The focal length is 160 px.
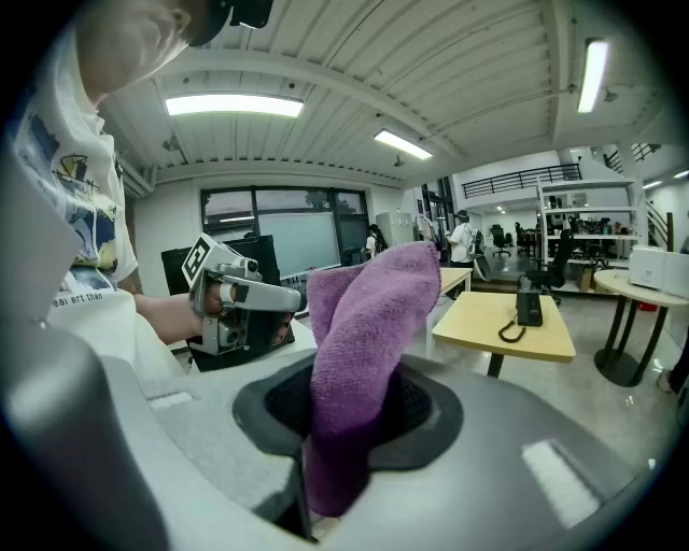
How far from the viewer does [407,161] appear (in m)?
2.92

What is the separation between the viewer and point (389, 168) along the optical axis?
3.21 m

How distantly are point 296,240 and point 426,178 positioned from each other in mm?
3401

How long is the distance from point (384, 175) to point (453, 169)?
5.295 feet

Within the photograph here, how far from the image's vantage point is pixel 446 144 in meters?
2.04

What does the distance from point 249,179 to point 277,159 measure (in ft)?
1.86

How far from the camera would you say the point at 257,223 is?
2.58 metres

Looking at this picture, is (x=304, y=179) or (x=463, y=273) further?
(x=304, y=179)

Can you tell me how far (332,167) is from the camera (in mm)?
2890

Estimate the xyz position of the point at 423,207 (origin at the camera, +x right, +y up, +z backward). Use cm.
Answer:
(241.6, 214.6, -479.2)

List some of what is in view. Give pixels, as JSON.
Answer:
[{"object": "cloth", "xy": [366, 323]}]

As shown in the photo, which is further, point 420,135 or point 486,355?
point 420,135

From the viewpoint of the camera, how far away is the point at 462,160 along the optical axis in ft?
8.10

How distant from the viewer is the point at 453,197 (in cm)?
629.0

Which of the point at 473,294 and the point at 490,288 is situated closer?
the point at 473,294

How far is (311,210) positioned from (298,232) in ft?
1.81

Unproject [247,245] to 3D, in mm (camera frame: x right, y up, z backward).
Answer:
(-376, 102, -543)

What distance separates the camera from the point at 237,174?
83.10 inches
